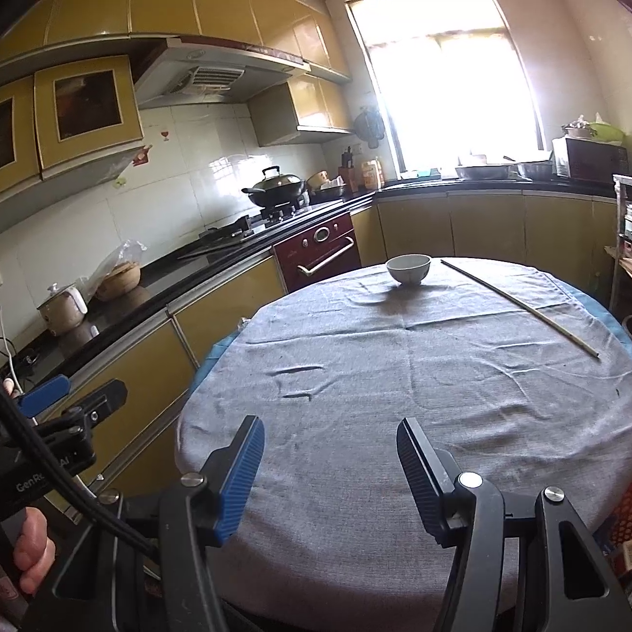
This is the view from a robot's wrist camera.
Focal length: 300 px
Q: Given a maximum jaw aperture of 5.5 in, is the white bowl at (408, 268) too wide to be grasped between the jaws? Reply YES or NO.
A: NO
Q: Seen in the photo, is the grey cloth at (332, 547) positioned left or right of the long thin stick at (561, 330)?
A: left
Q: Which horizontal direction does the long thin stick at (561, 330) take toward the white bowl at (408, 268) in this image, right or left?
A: left
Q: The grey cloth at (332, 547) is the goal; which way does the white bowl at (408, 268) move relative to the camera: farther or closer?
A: closer
